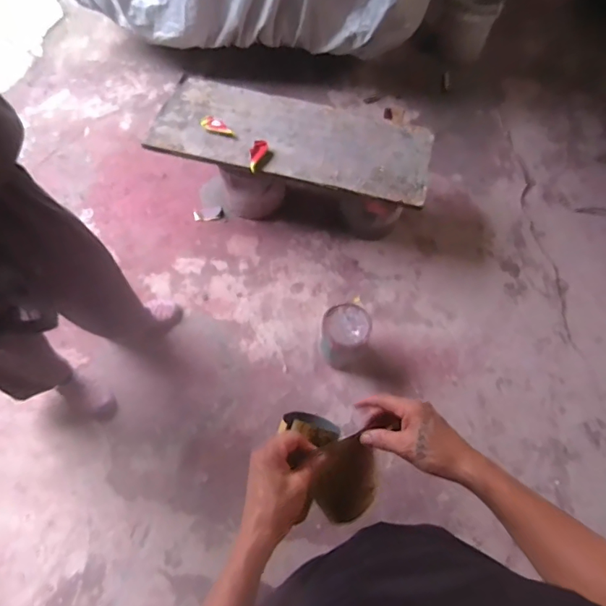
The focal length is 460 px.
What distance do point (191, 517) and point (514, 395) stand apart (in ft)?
3.74

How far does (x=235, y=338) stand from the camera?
67.29 inches

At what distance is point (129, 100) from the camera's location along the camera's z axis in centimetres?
229.6

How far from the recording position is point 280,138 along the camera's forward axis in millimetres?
1706

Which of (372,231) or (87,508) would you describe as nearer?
(87,508)

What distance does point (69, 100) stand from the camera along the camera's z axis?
2.18m

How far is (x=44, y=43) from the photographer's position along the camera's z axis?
2.36 metres

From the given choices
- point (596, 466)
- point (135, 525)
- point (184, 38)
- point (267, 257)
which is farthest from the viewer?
point (184, 38)

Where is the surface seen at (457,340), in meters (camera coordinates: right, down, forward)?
(0.570, 0.140, 1.712)

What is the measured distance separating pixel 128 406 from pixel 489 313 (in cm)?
132.8

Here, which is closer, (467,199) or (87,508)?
(87,508)

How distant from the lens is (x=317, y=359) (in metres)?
1.67

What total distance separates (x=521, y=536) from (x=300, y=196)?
5.166ft

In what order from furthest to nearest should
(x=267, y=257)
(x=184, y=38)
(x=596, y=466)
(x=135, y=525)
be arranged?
(x=184, y=38)
(x=267, y=257)
(x=596, y=466)
(x=135, y=525)

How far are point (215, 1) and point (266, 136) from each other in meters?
0.74

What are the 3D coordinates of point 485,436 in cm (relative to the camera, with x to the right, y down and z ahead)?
(61.0, 44.6, 154.6)

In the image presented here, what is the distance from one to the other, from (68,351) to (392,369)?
1.13 metres

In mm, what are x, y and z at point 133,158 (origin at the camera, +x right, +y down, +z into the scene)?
(-802, -686, 2208)

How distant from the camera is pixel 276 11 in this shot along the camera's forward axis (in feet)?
6.58

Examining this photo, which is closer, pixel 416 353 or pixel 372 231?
pixel 416 353

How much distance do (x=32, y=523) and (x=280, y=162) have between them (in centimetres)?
138.9

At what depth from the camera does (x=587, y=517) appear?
142.5cm

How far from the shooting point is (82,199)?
6.489ft
